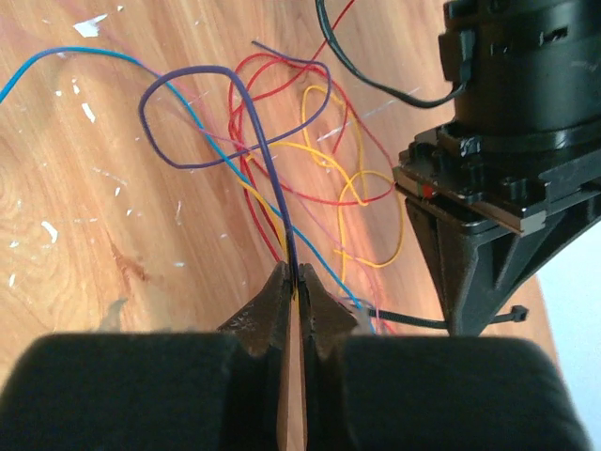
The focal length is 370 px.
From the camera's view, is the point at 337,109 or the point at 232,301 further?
the point at 337,109

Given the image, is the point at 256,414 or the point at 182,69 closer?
the point at 256,414

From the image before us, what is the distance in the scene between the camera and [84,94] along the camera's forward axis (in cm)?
16.7

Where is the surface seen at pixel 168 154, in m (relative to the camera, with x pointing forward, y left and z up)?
(0.190, 0.067, 0.036)

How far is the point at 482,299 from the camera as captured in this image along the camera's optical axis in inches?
6.72

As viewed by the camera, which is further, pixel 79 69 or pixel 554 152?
pixel 79 69

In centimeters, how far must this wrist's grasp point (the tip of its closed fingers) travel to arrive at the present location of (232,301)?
6.7

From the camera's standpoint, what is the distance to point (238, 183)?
0.21 m

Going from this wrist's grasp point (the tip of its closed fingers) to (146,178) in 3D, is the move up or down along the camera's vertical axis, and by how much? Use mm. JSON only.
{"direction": "up", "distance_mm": 41}

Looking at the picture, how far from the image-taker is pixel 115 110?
0.573 feet

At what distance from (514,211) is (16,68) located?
20.0cm

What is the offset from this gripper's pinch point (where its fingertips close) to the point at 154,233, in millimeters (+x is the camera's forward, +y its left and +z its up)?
(31, 64, 14)

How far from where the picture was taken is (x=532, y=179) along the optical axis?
4.54 inches

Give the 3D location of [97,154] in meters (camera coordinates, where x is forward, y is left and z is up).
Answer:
(0.168, 0.093, 0.032)

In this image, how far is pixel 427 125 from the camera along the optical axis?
36.6 centimetres

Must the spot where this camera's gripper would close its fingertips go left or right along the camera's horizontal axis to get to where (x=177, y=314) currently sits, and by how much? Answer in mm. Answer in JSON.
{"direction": "left", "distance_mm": 54}

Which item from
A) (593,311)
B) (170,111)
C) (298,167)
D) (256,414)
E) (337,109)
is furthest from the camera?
(593,311)

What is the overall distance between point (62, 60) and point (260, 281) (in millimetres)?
147

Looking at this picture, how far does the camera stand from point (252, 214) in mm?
219

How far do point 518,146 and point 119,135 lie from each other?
172 millimetres

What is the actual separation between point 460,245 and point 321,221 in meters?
0.12

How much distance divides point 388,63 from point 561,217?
22.7 cm

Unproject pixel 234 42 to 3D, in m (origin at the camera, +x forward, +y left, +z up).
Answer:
(0.225, 0.039, 0.111)

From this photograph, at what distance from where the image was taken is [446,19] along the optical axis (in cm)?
13.4

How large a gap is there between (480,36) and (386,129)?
0.20 m

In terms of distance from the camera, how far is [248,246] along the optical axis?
21.4 cm

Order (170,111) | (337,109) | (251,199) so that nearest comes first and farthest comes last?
(170,111) < (251,199) < (337,109)
